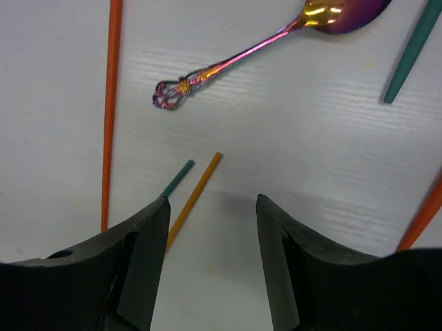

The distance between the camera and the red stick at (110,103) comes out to 0.203 m.
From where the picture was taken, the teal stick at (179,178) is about 0.202 m away.
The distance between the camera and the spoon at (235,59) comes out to 0.176 m.
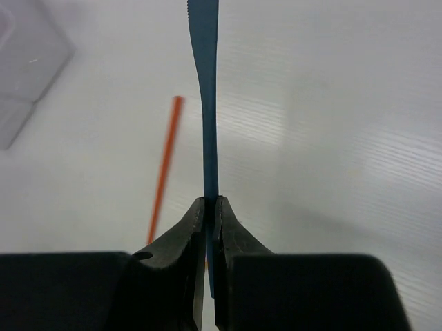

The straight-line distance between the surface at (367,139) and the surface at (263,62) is 0.113 m.
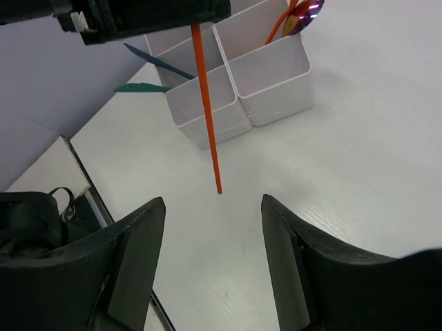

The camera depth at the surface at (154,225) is 0.126 m.
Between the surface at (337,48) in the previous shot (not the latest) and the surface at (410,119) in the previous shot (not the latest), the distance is 0.081 m.
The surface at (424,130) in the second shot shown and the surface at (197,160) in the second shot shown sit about 0.191 m from each other.
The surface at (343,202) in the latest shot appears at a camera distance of 0.308 m.
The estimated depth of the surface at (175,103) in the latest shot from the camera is 0.377 m.
